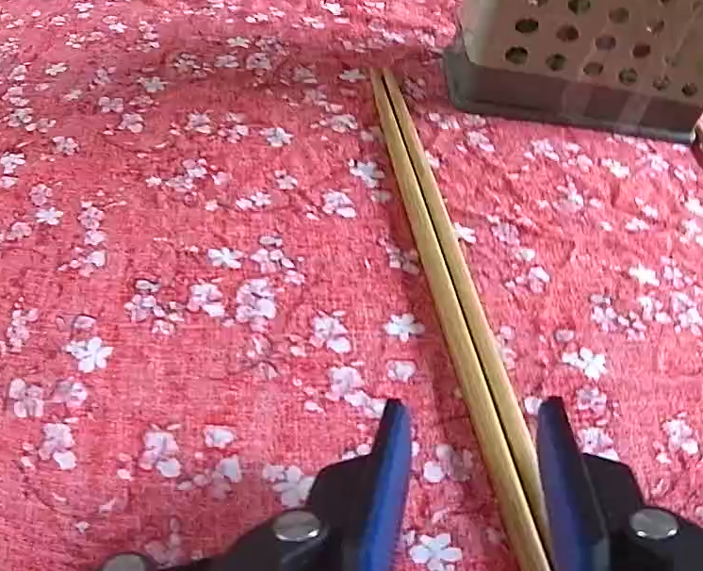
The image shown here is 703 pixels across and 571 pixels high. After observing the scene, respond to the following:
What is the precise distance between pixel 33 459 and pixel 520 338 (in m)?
0.148

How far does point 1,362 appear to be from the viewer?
0.496 ft

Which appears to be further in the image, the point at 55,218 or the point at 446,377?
the point at 55,218

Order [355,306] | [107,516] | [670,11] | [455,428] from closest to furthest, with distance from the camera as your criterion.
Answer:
[107,516] < [455,428] < [355,306] < [670,11]

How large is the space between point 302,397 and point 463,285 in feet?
0.198

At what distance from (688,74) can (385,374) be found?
199mm

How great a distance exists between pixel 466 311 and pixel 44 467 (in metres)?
0.130

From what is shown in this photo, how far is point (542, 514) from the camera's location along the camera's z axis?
0.434ft

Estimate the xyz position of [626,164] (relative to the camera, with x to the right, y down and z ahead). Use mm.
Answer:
(122, -55, 236)

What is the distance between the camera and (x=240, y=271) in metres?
0.179

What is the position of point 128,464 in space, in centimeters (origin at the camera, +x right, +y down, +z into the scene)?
(-6.0, 4.6, 13.9)

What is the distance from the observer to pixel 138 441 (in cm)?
14.3

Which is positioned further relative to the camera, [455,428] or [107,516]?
[455,428]

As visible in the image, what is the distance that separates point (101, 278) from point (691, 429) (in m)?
0.191

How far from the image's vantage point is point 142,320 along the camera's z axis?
16.5 centimetres

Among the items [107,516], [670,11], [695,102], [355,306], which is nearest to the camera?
[107,516]

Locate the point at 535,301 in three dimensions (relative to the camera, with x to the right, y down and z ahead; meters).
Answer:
(0.060, 0.005, 0.182)

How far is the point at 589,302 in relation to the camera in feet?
0.601

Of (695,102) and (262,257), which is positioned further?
(695,102)

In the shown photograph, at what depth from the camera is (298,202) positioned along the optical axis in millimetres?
201

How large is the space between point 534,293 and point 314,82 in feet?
0.451

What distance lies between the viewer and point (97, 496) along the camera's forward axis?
0.132 metres

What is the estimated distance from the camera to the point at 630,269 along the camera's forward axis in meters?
0.194
